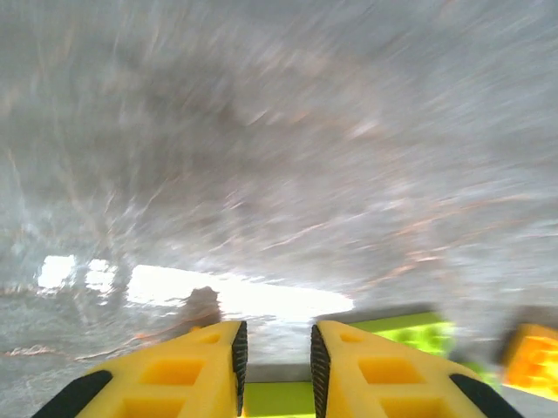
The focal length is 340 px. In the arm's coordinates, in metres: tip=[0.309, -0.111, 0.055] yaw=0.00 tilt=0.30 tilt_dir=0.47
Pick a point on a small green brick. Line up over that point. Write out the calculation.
Small green brick: at (423, 331)
Where the gripper would land: (247, 257)
Error right in the picture ≈ 0.081 m
Error up in the picture ≈ -0.046 m
Picture right, in the arm's axes = (cos(yaw), sin(yaw)) = (cos(0.00), sin(0.00)) = (1.000, 0.000)
Picture up, in the arm's axes = (-sin(yaw), cos(yaw)) = (0.000, 1.000)
Move = error right * picture right + error up * picture up = 0.081 * (1.000, 0.000) + (-0.046) * (0.000, 1.000) = (0.081, -0.046) m
New position = tip + move = (0.309, -0.111) + (0.081, -0.046) = (0.390, -0.157) m
Distance to move = sqrt(0.081^2 + (-0.046)^2) = 0.093 m
Lined up already (within 0.02 m)? 0.093 >= 0.02, so no
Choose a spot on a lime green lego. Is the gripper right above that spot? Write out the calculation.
Lime green lego: at (289, 400)
Where the gripper would land: (247, 257)
Error right in the picture ≈ 0.014 m
Error up in the picture ≈ -0.069 m
Picture right, in the arm's axes = (cos(yaw), sin(yaw)) = (cos(0.00), sin(0.00)) = (1.000, 0.000)
Picture up, in the arm's axes = (-sin(yaw), cos(yaw)) = (0.000, 1.000)
Move = error right * picture right + error up * picture up = 0.014 * (1.000, 0.000) + (-0.069) * (0.000, 1.000) = (0.014, -0.069) m
New position = tip + move = (0.309, -0.111) + (0.014, -0.069) = (0.323, -0.180) m
Distance to move = sqrt(0.014^2 + (-0.069)^2) = 0.070 m
Lined up (within 0.02 m)? 0.070 >= 0.02, so no
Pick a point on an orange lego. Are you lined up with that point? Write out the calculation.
Orange lego: at (532, 356)
Where the gripper would land: (247, 257)
Error right in the picture ≈ 0.145 m
Error up in the picture ≈ -0.070 m
Picture right, in the arm's axes = (cos(yaw), sin(yaw)) = (cos(0.00), sin(0.00)) = (1.000, 0.000)
Picture up, in the arm's axes = (-sin(yaw), cos(yaw)) = (0.000, 1.000)
Move = error right * picture right + error up * picture up = 0.145 * (1.000, 0.000) + (-0.070) * (0.000, 1.000) = (0.145, -0.070) m
New position = tip + move = (0.309, -0.111) + (0.145, -0.070) = (0.454, -0.181) m
Distance to move = sqrt(0.145^2 + (-0.070)^2) = 0.161 m
Lined up (within 0.02 m)? 0.161 >= 0.02, so no
